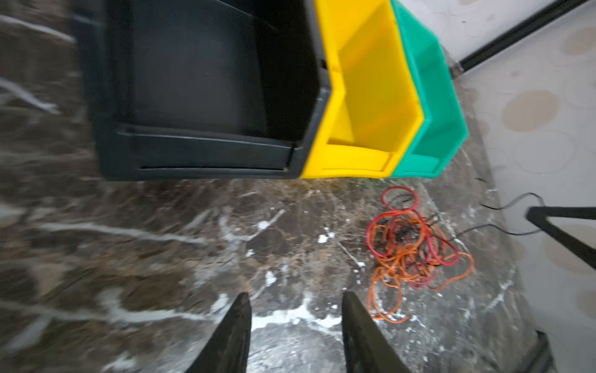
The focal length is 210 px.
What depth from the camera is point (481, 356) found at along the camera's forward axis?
31.6 cm

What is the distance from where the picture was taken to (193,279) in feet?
0.450

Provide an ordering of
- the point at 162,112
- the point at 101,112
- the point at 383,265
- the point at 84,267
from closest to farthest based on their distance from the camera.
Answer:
the point at 101,112
the point at 84,267
the point at 162,112
the point at 383,265

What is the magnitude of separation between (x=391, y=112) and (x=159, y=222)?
22.9 centimetres

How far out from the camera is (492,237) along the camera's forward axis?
45.2 centimetres

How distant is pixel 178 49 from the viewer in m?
0.164

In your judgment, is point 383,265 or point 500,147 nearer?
point 383,265

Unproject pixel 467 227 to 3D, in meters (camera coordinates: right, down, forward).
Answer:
(0.323, 0.072, 0.391)

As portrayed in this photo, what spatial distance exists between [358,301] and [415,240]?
239mm

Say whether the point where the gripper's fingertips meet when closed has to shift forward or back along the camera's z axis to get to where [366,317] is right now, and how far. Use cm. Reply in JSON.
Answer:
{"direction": "back", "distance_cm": 1.7}

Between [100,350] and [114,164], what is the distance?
0.300 feet

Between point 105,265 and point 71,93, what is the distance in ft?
0.322

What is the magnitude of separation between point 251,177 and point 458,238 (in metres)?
0.391

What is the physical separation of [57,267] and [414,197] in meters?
0.364

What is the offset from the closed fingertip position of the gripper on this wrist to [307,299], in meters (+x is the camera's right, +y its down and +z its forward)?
(0.011, 0.040, 0.085)

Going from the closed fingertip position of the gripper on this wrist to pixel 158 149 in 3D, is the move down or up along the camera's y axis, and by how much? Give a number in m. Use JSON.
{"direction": "up", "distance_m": 0.069}

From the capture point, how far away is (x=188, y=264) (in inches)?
5.43

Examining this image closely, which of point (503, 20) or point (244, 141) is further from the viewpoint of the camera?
point (503, 20)

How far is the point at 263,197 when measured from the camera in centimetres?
17.8

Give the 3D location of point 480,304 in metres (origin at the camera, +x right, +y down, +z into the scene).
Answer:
(0.311, 0.186, 0.350)

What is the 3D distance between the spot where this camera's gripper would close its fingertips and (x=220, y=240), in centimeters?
8.0

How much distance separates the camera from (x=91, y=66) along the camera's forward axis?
7.8cm

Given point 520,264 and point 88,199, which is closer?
point 88,199

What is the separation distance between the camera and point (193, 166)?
0.402 ft

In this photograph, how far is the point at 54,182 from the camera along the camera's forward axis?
11.3 cm

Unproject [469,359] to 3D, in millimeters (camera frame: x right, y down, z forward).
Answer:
(249, 230, 297)

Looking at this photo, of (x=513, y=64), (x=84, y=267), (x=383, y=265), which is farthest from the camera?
(x=513, y=64)
